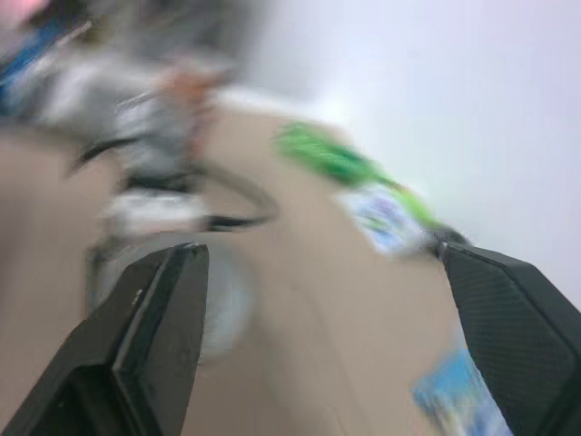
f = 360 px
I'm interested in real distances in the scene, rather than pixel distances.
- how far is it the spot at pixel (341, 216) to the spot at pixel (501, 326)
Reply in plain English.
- Straight-line distance, the spot at pixel (341, 216) to the spot at pixel (501, 326): 48.8cm.
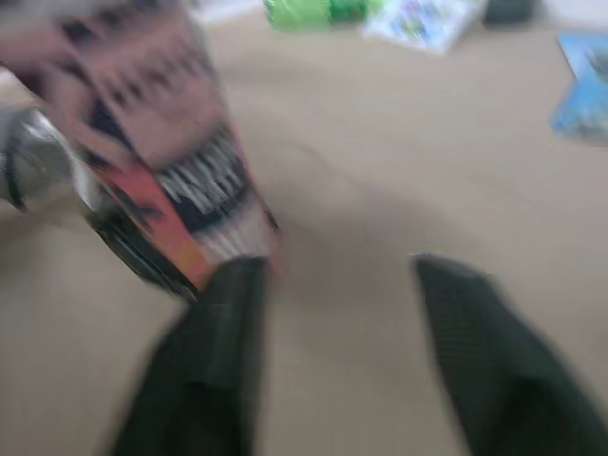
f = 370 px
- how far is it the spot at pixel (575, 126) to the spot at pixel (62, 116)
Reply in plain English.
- Straight-line distance, the spot at pixel (575, 126) to the spot at pixel (62, 116): 35.9cm.
